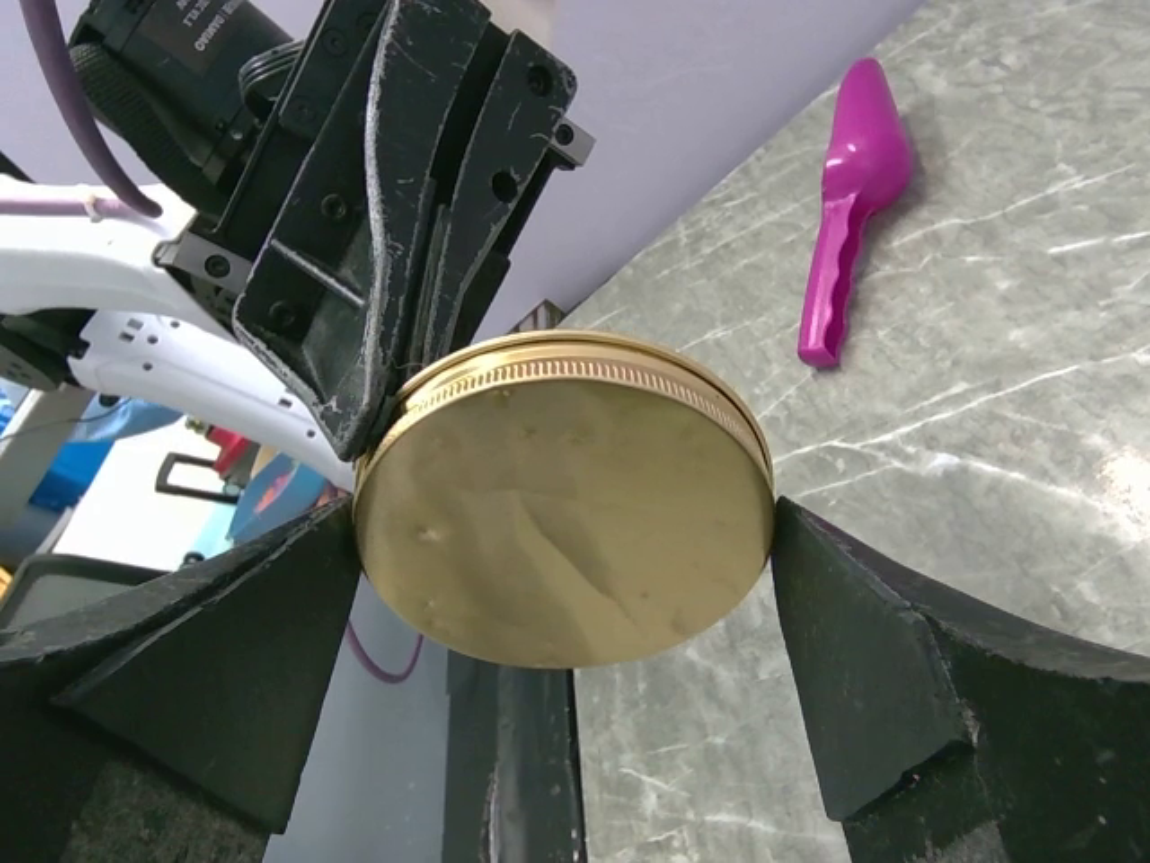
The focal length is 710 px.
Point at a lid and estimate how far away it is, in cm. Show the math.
Location: (566, 522)
Edges: (354, 498), (773, 498)
Apparent size = 773 − 354 = 419 px
True size ≈ 7.7 cm
Distance from the camera = focal length × true size ÷ apparent size = 710 × 7.7 ÷ 419 = 13.0 cm
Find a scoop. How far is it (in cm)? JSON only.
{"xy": [849, 207], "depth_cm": 45.3}
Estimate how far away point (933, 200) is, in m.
0.45
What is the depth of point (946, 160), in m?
0.46
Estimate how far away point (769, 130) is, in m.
0.68
